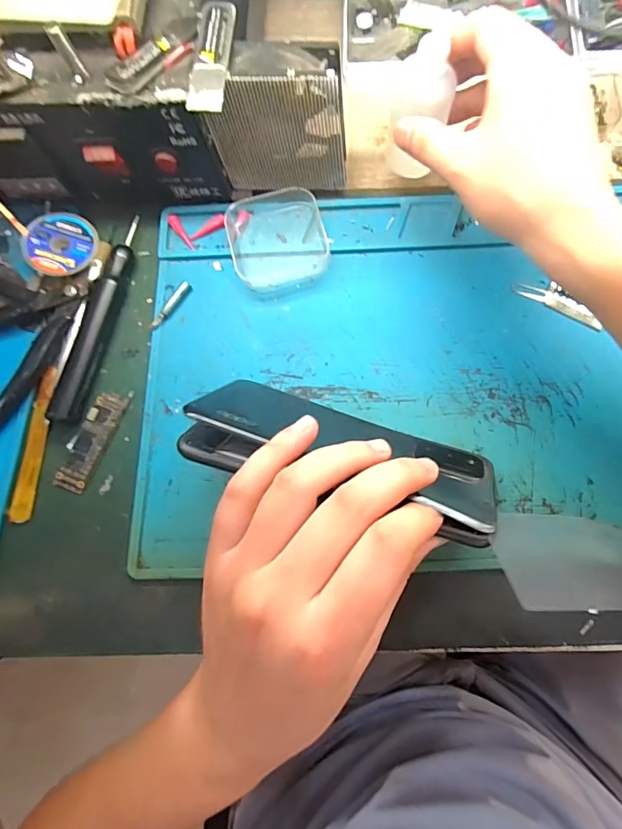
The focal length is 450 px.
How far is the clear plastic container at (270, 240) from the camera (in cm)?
30.3
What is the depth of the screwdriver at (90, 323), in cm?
29.5
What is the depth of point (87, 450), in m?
0.28
